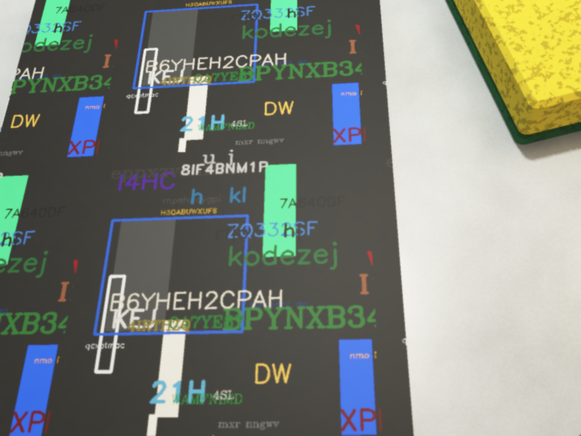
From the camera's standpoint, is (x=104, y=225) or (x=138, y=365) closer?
(x=138, y=365)

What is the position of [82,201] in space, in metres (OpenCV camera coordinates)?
(-0.076, -0.006, 0.227)

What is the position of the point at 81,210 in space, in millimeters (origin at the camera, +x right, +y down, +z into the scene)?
(-76, -3, 225)

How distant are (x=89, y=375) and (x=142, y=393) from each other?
0.062ft

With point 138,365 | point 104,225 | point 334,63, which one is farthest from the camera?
point 334,63

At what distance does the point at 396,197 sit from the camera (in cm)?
24.3

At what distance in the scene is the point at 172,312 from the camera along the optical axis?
20.4cm

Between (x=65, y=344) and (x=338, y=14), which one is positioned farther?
(x=338, y=14)

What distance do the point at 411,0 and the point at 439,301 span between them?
148mm

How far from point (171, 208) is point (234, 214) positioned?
23 mm

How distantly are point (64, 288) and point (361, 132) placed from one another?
0.387 feet

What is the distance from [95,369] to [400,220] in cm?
12.1

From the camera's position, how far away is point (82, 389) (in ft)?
0.640

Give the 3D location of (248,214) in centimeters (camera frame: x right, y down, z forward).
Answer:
(-1.5, -0.1, 21.8)

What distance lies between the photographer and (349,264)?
0.206m

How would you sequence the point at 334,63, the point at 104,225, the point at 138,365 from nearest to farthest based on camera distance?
the point at 138,365 < the point at 104,225 < the point at 334,63

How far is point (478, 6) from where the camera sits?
0.252 meters

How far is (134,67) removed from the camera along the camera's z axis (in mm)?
255

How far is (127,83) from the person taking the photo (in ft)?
0.823

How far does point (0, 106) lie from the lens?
28.3 cm

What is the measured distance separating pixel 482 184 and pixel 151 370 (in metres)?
0.141

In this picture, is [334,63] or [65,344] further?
[334,63]

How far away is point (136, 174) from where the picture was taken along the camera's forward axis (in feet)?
0.756
